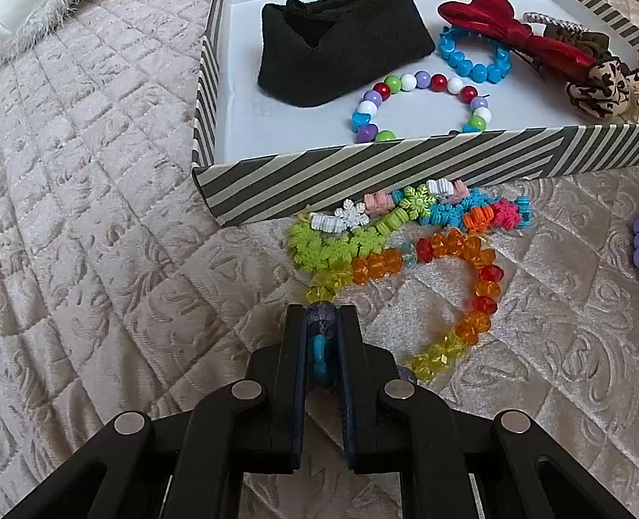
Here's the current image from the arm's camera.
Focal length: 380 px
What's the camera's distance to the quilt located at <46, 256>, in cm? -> 15
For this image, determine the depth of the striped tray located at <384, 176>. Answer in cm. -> 13
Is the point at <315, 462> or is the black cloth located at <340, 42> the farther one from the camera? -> black cloth located at <340, 42>
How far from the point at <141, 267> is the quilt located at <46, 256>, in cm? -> 6
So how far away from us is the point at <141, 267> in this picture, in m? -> 0.14
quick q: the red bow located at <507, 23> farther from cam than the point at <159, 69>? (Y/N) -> N.
